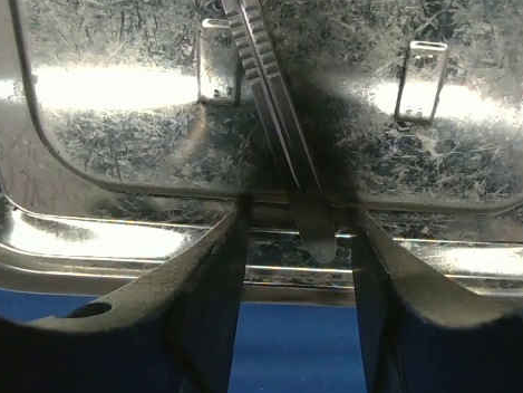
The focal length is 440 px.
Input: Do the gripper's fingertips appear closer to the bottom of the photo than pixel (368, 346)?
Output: No
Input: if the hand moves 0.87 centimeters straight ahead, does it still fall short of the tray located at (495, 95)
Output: Yes
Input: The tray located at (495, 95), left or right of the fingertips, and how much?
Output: Right by 61 millimeters
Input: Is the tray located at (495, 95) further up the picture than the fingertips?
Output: Yes
